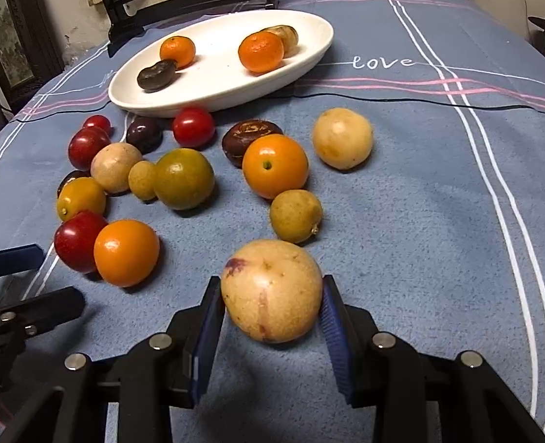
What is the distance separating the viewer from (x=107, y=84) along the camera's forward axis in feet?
1.12

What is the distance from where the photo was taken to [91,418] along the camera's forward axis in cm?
5.1

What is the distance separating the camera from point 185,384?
6.5 cm

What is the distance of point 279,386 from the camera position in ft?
0.37

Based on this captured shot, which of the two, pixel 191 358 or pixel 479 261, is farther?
pixel 479 261

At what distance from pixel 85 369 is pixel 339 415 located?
9.5 centimetres

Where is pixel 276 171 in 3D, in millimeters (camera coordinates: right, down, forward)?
(2, -26, 154)

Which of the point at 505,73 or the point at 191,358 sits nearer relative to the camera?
the point at 191,358

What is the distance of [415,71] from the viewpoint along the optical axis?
0.777ft

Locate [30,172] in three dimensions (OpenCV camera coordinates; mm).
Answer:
(-285, -54, 265)

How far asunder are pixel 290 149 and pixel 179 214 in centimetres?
8.1

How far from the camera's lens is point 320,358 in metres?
0.12

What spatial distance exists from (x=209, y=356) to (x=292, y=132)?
170mm

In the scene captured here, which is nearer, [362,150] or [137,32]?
[362,150]

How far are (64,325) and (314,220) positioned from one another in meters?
0.16

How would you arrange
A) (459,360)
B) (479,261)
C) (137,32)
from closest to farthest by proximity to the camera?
(459,360) → (479,261) → (137,32)

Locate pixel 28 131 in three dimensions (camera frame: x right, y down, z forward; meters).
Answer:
(-0.385, -0.136, 0.338)

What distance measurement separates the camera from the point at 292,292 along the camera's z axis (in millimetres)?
101

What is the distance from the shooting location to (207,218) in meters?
0.18

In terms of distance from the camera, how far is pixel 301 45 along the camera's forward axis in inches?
11.72

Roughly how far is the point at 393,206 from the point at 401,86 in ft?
0.45

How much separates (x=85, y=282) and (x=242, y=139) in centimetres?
14.0

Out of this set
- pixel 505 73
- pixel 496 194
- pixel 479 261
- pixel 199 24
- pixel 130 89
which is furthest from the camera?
pixel 199 24
